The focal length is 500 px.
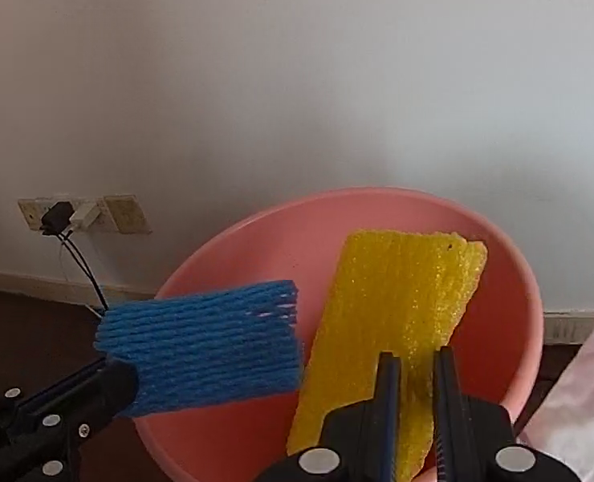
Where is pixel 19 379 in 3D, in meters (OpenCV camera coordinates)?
(-0.739, 0.345, 1.101)

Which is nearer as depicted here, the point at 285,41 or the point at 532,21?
the point at 532,21

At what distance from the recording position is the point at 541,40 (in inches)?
19.16

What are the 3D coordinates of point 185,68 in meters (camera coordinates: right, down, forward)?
(-0.175, -0.251, 0.695)

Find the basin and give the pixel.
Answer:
[492,375]

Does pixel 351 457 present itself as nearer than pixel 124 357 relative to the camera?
Yes

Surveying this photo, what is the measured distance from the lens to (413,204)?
1.026 ft

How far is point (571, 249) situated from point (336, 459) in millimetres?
694

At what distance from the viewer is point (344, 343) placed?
13.9 centimetres

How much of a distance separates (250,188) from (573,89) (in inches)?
19.89

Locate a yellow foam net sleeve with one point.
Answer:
[396,319]

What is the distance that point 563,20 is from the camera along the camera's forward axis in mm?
461

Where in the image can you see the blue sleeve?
[203, 351]

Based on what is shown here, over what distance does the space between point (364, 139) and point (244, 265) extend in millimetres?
379

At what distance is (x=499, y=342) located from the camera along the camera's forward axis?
25.0cm

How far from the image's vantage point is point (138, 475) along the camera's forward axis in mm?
832

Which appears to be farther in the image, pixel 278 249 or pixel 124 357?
pixel 278 249

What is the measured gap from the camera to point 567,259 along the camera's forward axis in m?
0.658

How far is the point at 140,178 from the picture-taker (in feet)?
2.878

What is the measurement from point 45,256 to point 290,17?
959mm
